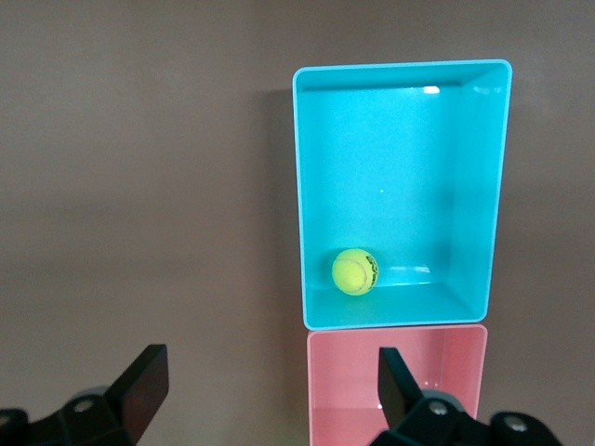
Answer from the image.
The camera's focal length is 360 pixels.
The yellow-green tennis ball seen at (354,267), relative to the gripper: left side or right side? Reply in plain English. Measured against the claw, the yellow-green tennis ball seen at (354,267) lies right.
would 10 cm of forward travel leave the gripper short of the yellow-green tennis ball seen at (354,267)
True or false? true
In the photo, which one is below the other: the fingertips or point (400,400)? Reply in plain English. In the photo, point (400,400) is below the fingertips.
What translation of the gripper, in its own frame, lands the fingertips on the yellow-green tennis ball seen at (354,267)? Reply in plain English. The hand-frame displacement from the fingertips to the yellow-green tennis ball seen at (354,267) is 9.0 cm to the right, 3.8 cm down and 33.2 cm forward.
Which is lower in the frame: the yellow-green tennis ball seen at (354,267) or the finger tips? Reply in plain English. In the frame, the finger tips appear lower than the yellow-green tennis ball seen at (354,267).
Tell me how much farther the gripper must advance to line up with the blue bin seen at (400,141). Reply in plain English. The blue bin seen at (400,141) lies ahead of the gripper tips, along the gripper axis, by 36.2 cm.
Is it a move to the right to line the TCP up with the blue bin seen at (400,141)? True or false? true
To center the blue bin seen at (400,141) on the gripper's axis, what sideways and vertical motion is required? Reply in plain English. The in-plane displacement from the gripper axis to the blue bin seen at (400,141) amounts to 15.6 cm to the right and 13.6 cm up.
